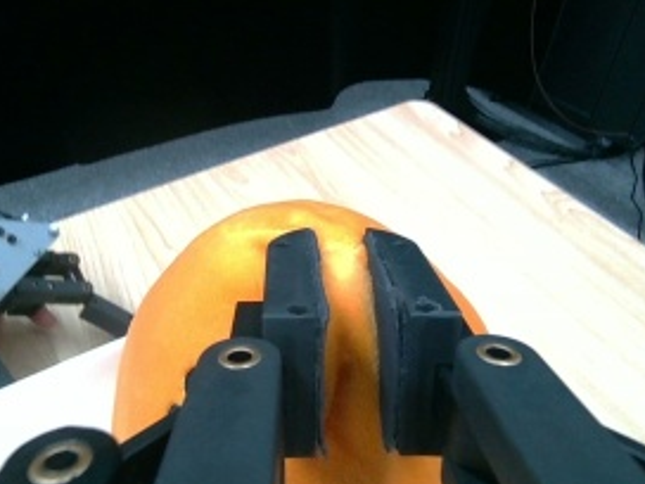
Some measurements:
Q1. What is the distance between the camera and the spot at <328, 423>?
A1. ~0.093 meters

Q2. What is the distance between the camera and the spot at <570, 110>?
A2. ~1.544 meters

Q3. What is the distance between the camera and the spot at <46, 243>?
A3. ~0.277 meters

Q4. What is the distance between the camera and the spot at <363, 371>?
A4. ~0.093 meters

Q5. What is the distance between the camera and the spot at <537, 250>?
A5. ~0.426 meters

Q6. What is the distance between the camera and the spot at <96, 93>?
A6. ~1.142 meters

